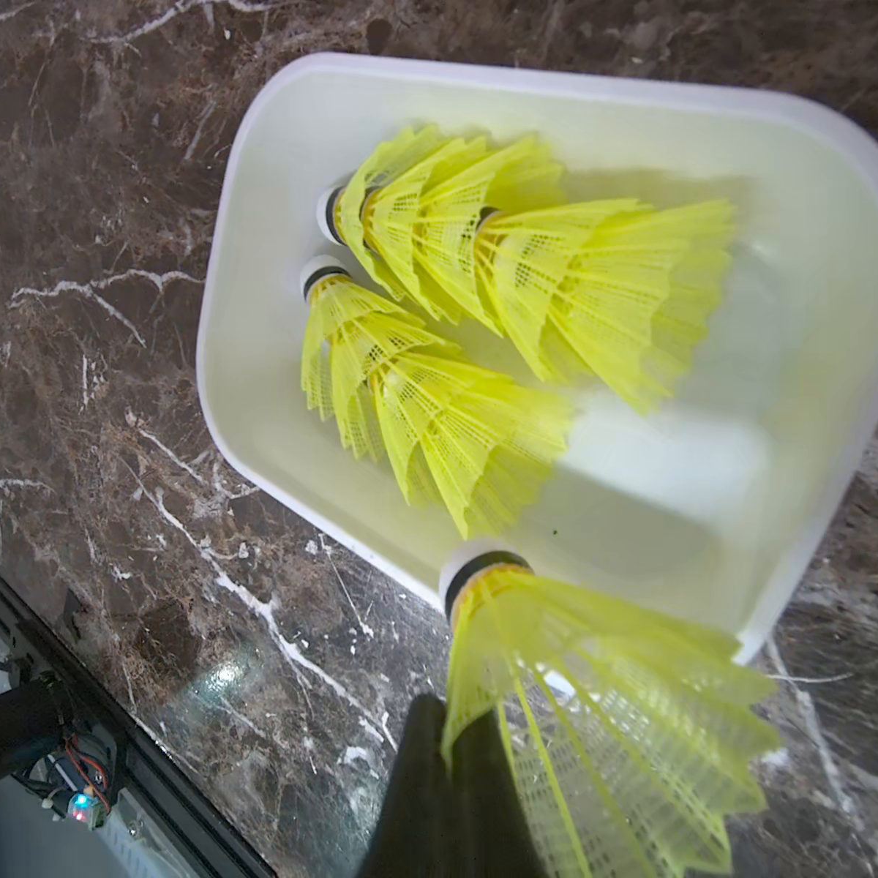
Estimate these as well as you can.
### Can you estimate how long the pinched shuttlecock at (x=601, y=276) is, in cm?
8.2

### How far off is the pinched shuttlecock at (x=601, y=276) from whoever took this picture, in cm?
15.2

